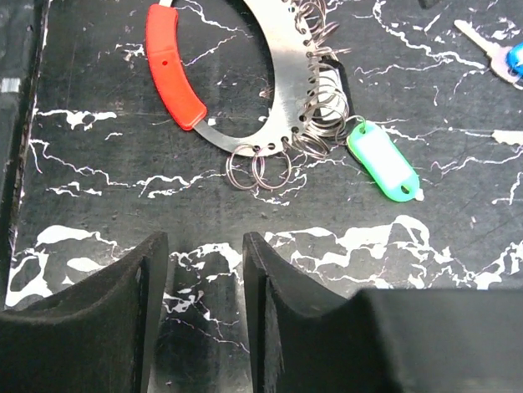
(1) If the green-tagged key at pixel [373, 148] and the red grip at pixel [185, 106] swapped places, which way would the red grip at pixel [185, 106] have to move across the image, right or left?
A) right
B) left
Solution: A)
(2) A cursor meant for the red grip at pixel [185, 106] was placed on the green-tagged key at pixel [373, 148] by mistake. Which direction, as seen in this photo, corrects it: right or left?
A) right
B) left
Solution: B)
